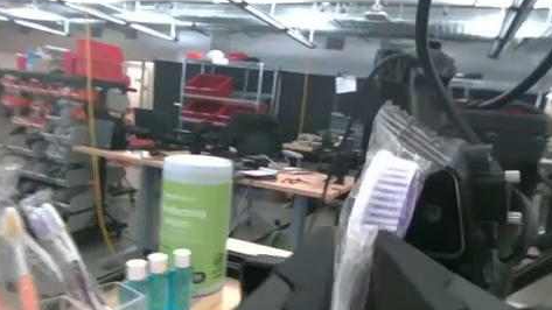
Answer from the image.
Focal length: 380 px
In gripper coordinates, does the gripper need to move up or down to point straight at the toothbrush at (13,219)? down
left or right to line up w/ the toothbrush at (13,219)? left
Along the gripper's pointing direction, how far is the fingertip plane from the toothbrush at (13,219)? approx. 21.0 centimeters
